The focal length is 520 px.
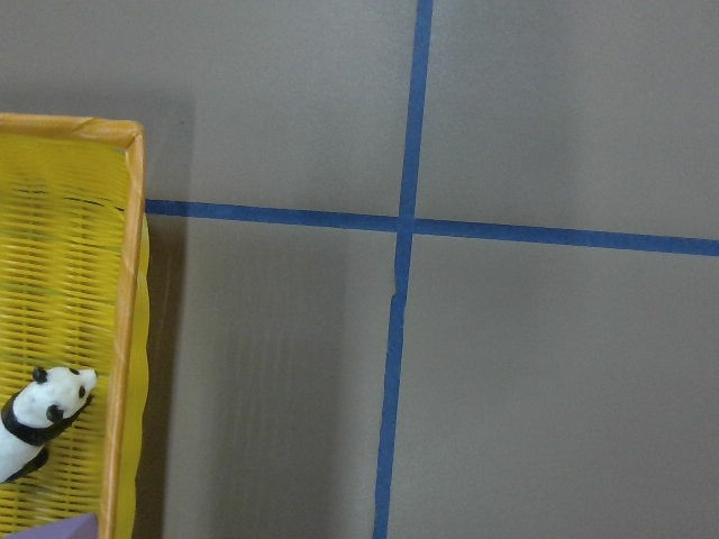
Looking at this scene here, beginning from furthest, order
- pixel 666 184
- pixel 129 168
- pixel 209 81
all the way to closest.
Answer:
pixel 209 81
pixel 666 184
pixel 129 168

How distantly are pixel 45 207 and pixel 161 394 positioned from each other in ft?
0.480

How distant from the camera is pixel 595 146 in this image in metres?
0.326

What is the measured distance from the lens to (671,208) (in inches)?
12.70

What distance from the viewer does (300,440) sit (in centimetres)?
34.0

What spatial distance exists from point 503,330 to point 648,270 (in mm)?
97

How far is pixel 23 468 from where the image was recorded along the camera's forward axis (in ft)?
1.028

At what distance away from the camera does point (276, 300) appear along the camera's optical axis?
13.44 inches

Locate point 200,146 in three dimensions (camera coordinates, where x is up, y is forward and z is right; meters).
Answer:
(0.081, 0.346, -0.107)

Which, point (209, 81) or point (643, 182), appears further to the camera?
point (209, 81)

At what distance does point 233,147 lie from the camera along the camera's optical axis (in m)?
0.345

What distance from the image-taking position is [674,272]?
32.3cm

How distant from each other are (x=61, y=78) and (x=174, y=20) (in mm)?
88

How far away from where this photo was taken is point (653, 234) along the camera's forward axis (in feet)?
1.062

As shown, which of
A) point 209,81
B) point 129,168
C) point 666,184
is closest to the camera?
point 129,168

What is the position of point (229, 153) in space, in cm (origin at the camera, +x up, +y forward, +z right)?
(7.6, 34.5, -8.7)

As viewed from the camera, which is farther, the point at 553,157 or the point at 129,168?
the point at 553,157

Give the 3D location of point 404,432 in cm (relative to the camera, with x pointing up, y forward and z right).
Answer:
(-10.6, 33.5, 2.8)

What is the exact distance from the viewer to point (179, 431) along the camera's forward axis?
345 mm

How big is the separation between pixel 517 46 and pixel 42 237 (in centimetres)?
33.4

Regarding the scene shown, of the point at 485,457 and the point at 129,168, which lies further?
the point at 485,457

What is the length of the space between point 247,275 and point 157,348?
78mm

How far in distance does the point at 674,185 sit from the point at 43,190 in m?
0.403
